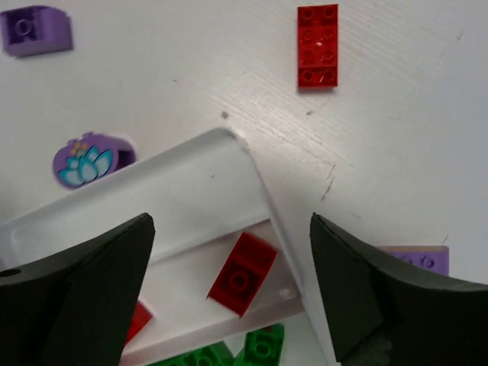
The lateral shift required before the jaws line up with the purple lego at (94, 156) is 0.121 metres left.
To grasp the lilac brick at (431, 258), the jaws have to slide right.
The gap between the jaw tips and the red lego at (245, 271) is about 0.092 metres.
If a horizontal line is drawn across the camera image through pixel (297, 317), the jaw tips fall above it.
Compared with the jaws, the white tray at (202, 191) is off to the left.
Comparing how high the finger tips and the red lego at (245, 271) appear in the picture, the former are higher.
